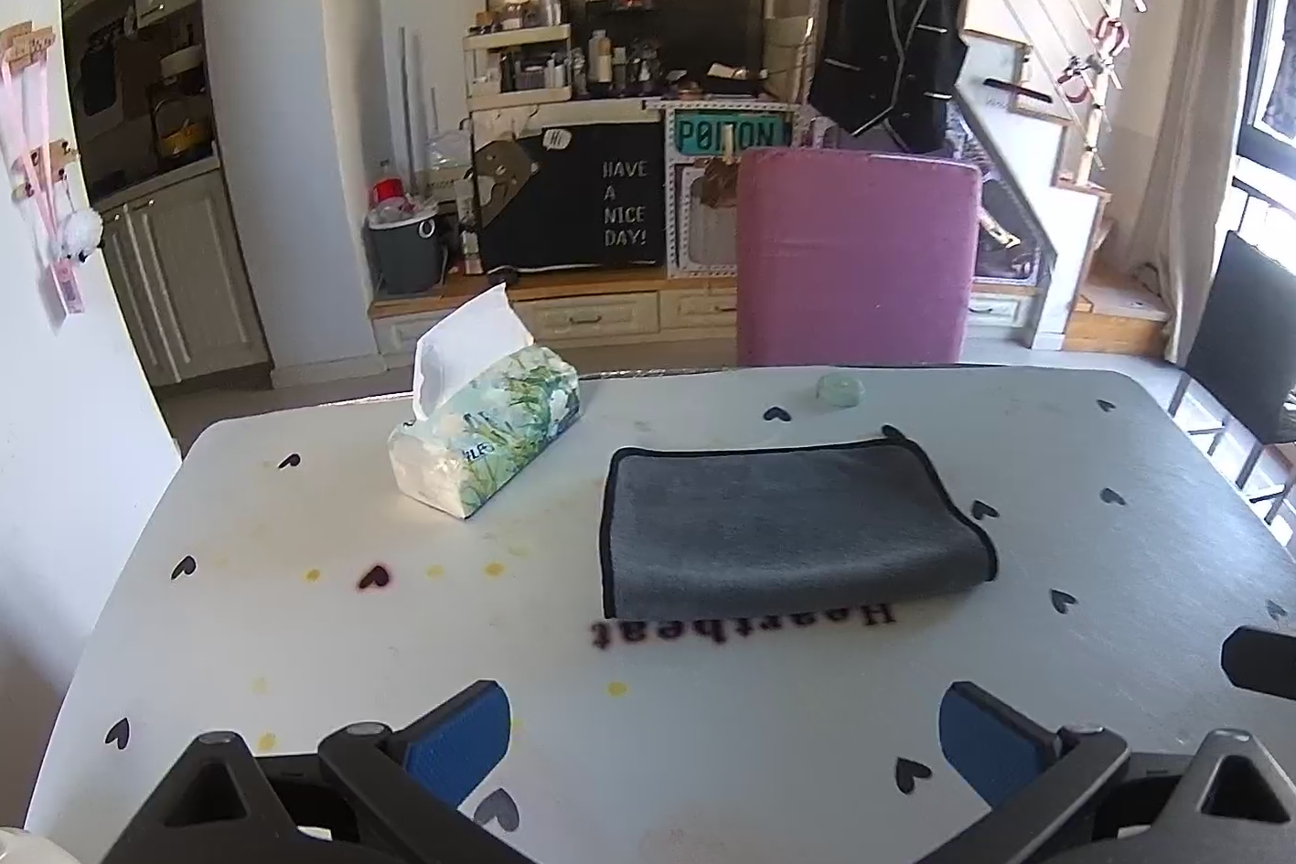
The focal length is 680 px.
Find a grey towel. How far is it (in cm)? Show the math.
Location: (744, 533)
Edges: (601, 539), (959, 511)
Span in the image = √((959 - 601)² + (539 - 511)²) = 359 px
Real span ≈ 29.7 cm
Distance = focal length · real span / span in the image = 680 · 29.7 / 359 = 56.3 cm
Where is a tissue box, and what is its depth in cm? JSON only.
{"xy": [454, 459], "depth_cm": 52.3}
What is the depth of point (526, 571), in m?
0.52
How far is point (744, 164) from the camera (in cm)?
176.0
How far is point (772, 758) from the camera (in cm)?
41.2
